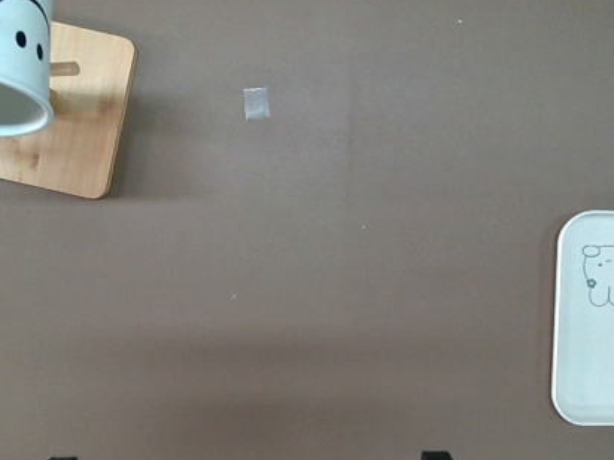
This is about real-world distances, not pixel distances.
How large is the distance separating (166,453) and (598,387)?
0.45 metres

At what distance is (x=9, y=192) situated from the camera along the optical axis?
0.57 metres

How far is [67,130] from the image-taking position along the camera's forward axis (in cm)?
56.0

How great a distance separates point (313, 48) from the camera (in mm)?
575

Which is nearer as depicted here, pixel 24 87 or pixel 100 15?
pixel 24 87

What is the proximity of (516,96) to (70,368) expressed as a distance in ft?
1.73

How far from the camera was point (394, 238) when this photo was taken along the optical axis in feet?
1.92

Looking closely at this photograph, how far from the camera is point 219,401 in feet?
1.91

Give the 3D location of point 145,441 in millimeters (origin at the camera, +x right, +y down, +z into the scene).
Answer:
(-167, 218, 581)

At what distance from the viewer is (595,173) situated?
589 mm

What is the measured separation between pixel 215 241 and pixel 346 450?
0.831 ft

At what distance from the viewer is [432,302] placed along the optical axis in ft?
1.93

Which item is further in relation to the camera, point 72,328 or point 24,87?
point 72,328

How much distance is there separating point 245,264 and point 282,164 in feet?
0.35

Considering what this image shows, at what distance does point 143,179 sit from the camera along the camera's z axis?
0.57 m

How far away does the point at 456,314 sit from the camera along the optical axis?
588mm

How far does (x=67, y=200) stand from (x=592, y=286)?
537 mm

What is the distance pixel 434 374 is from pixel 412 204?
0.17m

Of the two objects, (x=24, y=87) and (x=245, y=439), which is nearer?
(x=24, y=87)

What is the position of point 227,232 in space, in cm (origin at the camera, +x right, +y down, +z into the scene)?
(-8.0, 0.3, 57.8)

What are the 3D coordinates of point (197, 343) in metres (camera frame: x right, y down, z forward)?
(-0.111, 0.115, 0.580)
